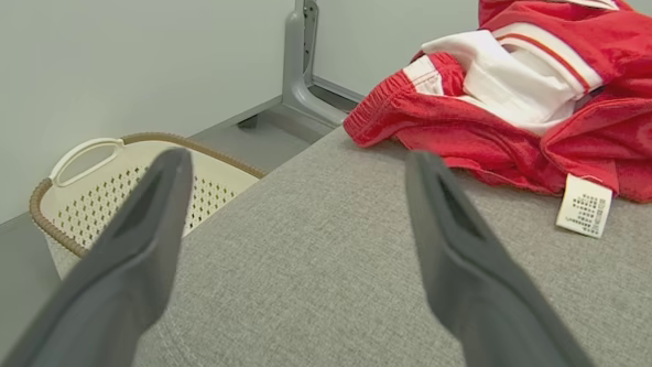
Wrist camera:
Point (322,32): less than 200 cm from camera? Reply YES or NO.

YES

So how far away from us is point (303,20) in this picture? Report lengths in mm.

Approximately 991 mm.

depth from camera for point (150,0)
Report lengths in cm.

Somewhere near 70.1 cm.

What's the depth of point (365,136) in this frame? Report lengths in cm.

39.4 cm.

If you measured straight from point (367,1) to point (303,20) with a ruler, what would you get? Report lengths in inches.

5.1 in

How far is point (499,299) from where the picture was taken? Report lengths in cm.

7.6 cm, roughly.

